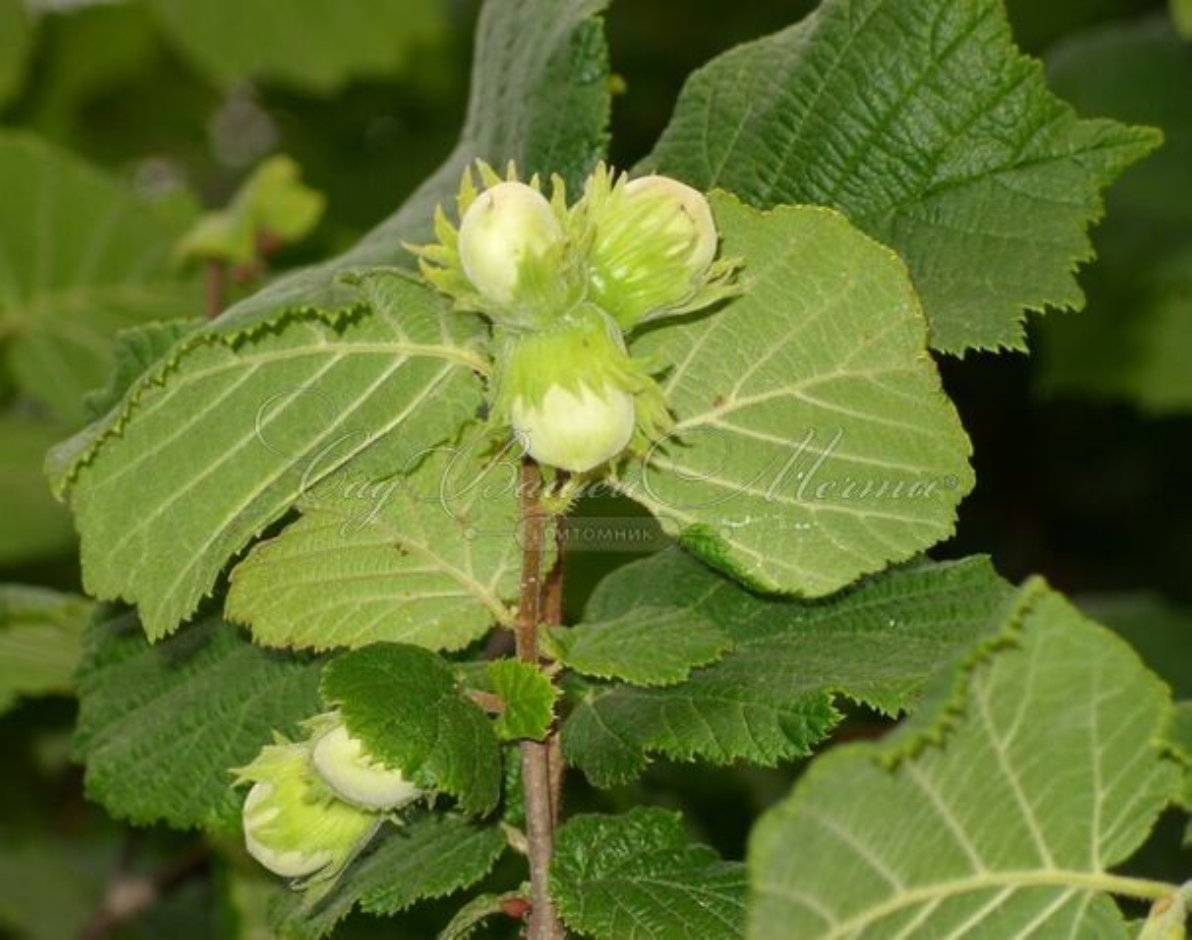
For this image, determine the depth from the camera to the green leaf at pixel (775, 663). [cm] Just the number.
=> 42.8
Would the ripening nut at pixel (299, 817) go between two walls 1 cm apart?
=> Nope.
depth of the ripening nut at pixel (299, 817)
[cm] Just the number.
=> 41.4
